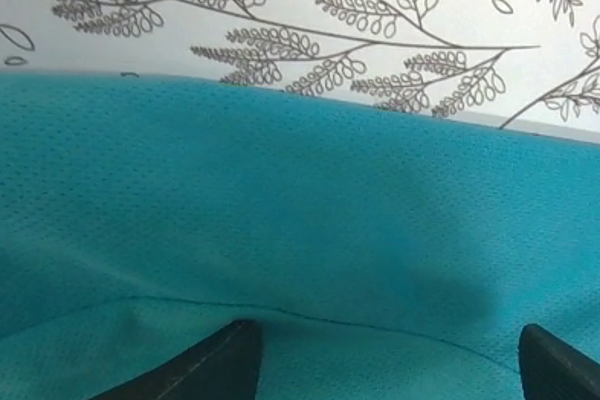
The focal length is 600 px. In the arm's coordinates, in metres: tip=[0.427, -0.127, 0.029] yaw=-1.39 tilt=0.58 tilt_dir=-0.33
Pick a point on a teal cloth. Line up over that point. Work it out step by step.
Teal cloth: pixel (104, 219)
Spot straight below the gripper: (377, 325)
Offset right in the image ≈ -0.060 m
Offset up in the image ≈ 0.035 m
Image right, in the arm's axes = (cos(yaw), sin(yaw)) = (cos(-1.39), sin(-1.39)) = (0.180, -0.984)
Image up, in the arm's axes = (-sin(yaw), cos(yaw)) = (0.984, 0.180)
Move = offset right × image right + offset up × image up = -0.060 × (0.180, -0.984) + 0.035 × (0.984, 0.180) = (0.024, 0.065) m
New position = tip + move = (0.427, -0.127) + (0.024, 0.065) = (0.451, -0.062) m
Distance to move = √(0.024² + 0.065²) = 0.069 m
Lined up before moving (within 0.02 m)? 0.069 ≥ 0.02, so no
